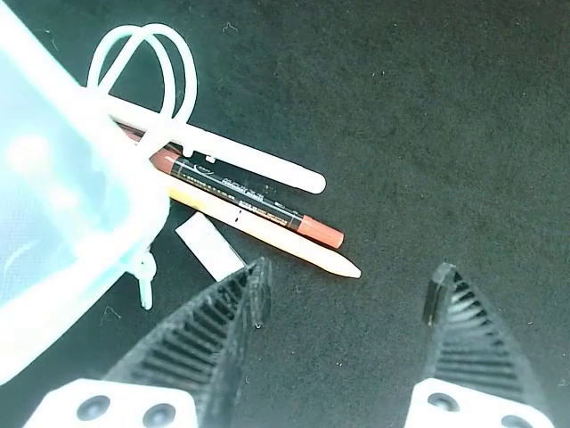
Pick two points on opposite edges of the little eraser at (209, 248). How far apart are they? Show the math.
Actual size ≈ 1.7 cm
Endpoints: (198, 258), (223, 237)
Apparent size = √((223 - 198)² + (258 - 237)²) = 33 px
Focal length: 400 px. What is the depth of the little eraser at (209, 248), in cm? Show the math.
Distance from the camera = focal length · actual size / apparent size = 400 · 1.7 / 33 = 20.6 cm
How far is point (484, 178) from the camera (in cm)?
25.0
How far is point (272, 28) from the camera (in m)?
0.247
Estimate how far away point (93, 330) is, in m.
0.220
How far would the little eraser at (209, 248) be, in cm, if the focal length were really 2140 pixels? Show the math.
Distance from the camera = focal length · actual size / apparent size = 2140 · 1.7 / 33 = 110.2 cm
